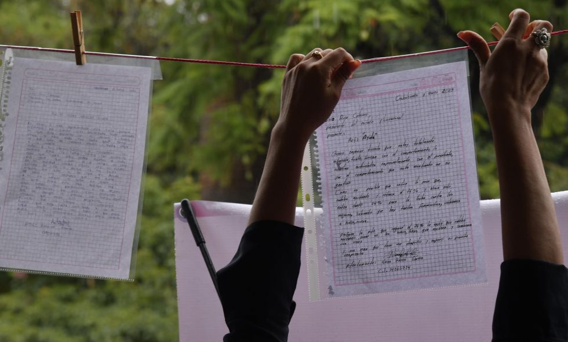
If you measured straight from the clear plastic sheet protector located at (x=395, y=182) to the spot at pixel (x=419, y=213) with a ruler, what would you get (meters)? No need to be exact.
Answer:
The straight-line distance between the clear plastic sheet protector located at (x=395, y=182) and the spot at pixel (x=419, y=213) is 0.05 meters.
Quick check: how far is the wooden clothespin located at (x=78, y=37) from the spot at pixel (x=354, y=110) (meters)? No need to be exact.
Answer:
A straight line from the wooden clothespin located at (x=78, y=37) to the spot at pixel (x=354, y=110) would be 0.36 meters long.
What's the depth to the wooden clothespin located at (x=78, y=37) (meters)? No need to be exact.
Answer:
The distance from the camera to the wooden clothespin located at (x=78, y=37) is 1.09 meters.
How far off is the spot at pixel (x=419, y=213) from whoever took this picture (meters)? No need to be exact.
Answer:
By my estimate, the spot at pixel (x=419, y=213) is 1.03 meters from the camera.
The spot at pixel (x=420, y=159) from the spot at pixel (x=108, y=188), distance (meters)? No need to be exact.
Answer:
The distance from the spot at pixel (x=420, y=159) to the spot at pixel (x=108, y=188) is 0.40 meters.
